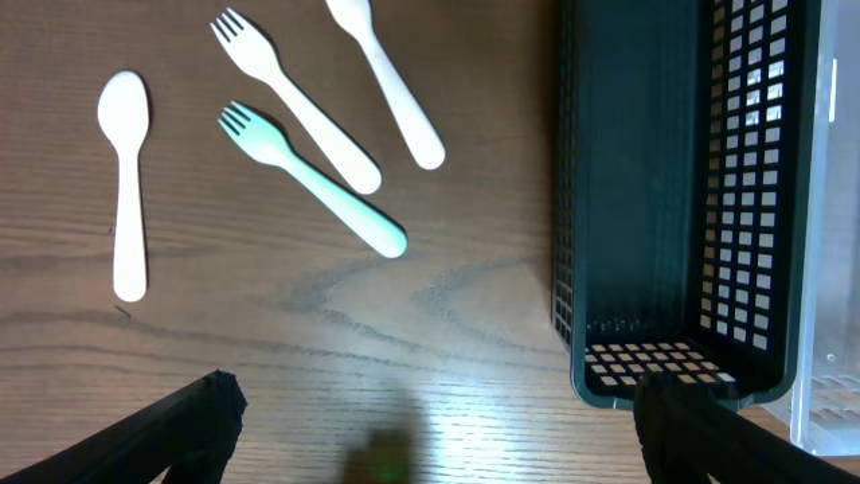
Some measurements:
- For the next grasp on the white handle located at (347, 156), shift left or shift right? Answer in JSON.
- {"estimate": "left"}
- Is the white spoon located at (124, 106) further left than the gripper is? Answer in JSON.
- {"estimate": true}
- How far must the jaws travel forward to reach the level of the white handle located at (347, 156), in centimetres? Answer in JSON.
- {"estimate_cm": 23.1}
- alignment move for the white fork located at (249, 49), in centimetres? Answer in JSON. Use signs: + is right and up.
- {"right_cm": -12.6, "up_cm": 6.1}
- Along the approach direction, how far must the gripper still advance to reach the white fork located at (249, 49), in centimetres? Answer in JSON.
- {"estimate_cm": 25.3}
